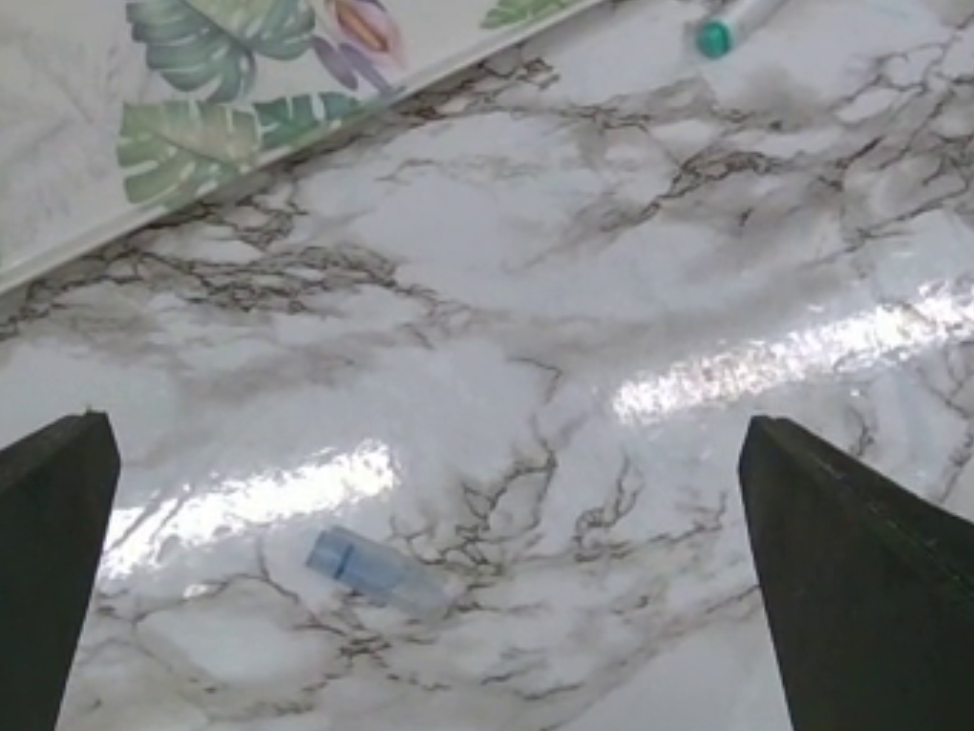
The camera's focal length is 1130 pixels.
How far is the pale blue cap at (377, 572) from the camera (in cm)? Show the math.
True size ≈ 4.3 cm
Endpoints: (312, 545), (447, 602)
Apparent size = sqrt((447 - 312)^2 + (602 - 545)^2) = 147 px
Distance from the camera = focal length * true size / apparent size = 1130 * 4.3 / 147 = 33.1 cm
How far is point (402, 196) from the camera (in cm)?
37.2
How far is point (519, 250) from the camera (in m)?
0.370
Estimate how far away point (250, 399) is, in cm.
35.2
